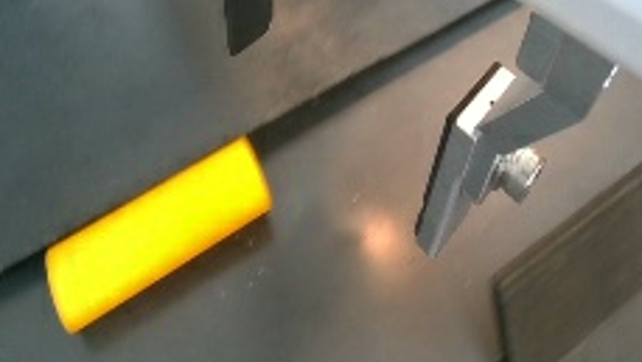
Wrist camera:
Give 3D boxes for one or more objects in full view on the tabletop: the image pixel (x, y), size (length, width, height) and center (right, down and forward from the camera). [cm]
yellow cylinder: [155, 234], [9.9, 2.9, 2.4], [-7.3, 2.3, 20.4] cm

